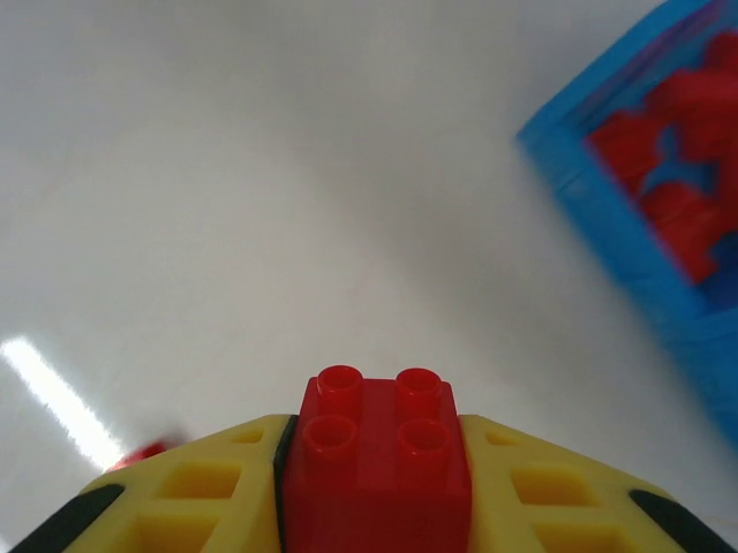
Of point 220,163 and the red brick near 375,460, the camera is farther from point 220,163.
Of point 323,400 and point 134,24, the camera is farther from point 134,24.
The camera's distance to point 677,388 comes out to 29 centimeters.
The direct distance between the red brick near 375,460 and point 220,163 works out to 25 centimeters.
In this image, the depth of point 190,240 is roughly 28 centimeters.
In this image, the depth of point 721,198 is roughly 29 centimeters.
From the lens, point 223,300 is about 27 centimeters away.
